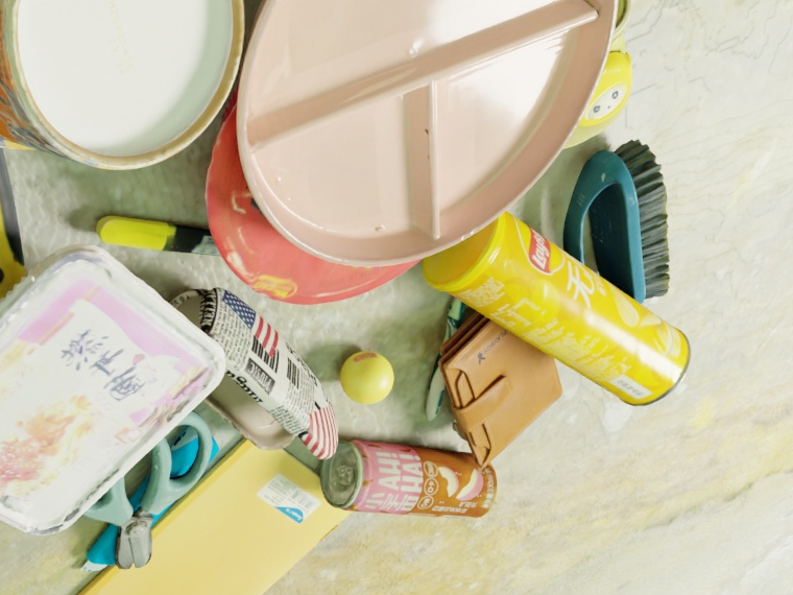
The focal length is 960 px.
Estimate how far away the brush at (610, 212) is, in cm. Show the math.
Opposite edges: (631, 140), (638, 302)
True size across the line of sight ≈ 12.2 cm
Size in pixels = √((638 - 631)² + (302 - 140)²) = 162 px
Distance = focal length × true size / size in pixels = 960 × 12.2 / 162 = 72.3 cm
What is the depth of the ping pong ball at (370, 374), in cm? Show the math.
Opposite edges: (339, 377), (394, 377)
True size across the line of sight ≈ 4.1 cm
Size in pixels = 394 - 339 = 55 px
Distance = focal length × true size / size in pixels = 960 × 4.1 / 55 = 71.6 cm
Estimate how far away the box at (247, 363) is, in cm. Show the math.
Opposite edges: (178, 294), (325, 458)
True size across the line of sight ≈ 15.2 cm
Size in pixels = √((325 - 178)² + (458 - 294)²) = 220 px
Distance = focal length × true size / size in pixels = 960 × 15.2 / 220 = 66.3 cm
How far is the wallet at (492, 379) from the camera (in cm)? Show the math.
Opposite edges: (459, 435), (546, 354)
True size across the line of sight ≈ 9.5 cm
Size in pixels = √((546 - 459)² + (435 - 354)²) = 119 px
Distance = focal length × true size / size in pixels = 960 × 9.5 / 119 = 76.6 cm
